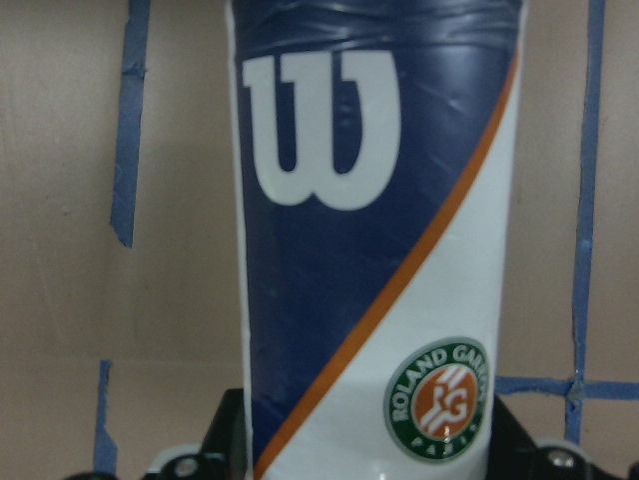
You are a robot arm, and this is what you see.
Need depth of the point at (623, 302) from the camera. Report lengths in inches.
It's roughly 10.0 inches from the lens.
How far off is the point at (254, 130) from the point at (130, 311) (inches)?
Just about 5.8 inches.
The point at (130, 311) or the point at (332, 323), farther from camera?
The farther one is the point at (130, 311).
